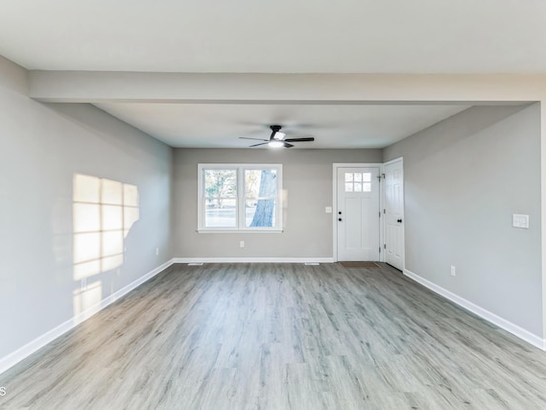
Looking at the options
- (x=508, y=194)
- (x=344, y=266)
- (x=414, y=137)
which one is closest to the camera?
(x=508, y=194)

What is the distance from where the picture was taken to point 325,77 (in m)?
2.66

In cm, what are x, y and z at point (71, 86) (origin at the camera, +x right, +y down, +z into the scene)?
(-181, -106, 267)

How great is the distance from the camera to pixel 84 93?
267cm

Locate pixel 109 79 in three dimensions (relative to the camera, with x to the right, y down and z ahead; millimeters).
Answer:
(-1472, -1137, 2667)

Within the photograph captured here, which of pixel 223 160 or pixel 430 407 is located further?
pixel 223 160

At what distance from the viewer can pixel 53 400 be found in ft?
6.52

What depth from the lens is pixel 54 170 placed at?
116 inches

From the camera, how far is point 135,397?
79.2 inches

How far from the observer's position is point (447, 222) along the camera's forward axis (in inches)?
155

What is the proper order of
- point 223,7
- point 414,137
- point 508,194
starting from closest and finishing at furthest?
point 223,7
point 508,194
point 414,137

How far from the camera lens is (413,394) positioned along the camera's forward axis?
1.98m

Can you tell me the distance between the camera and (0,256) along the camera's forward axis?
2.36 m

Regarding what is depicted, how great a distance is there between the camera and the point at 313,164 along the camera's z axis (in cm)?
625

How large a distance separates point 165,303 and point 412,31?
3891 millimetres

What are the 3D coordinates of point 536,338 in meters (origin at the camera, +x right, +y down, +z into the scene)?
(2.42, 1.22, 2.59)

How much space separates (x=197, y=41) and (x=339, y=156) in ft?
15.0

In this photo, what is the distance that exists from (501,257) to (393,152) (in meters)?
3.13

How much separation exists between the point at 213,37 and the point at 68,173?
7.23ft

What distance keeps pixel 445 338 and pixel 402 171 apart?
3.28 m

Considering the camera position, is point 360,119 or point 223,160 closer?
point 360,119

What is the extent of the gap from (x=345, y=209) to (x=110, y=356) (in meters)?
4.93

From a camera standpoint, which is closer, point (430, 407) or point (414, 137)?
point (430, 407)
